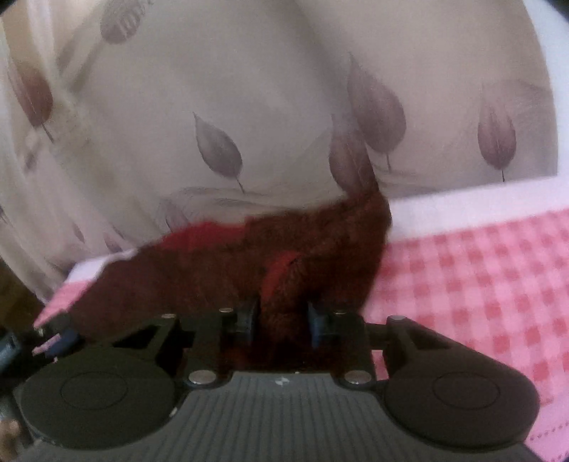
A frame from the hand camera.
Query: Q: distance between the surface at [170, 62] and the surface at [153, 31], in cm? Leave out the unit.
Result: 4.9
Query: Is the surface at [467, 182] at less than 40 centimetres from the camera? Answer yes or no.
Result: Yes
Query: By what amount is the surface at [368, 166] deeper than the surface at [425, 79], in cm? Leave out the unit.
Result: 9.4
Query: I'm wondering how far the surface at [467, 182] is from the surface at [368, 166]. Give it in cm. Leave out the unit.
Result: 11.0
Query: From where this photo was taken, how far away is the surface at [465, 221], in cm? Leave out the unit.
Result: 20.7
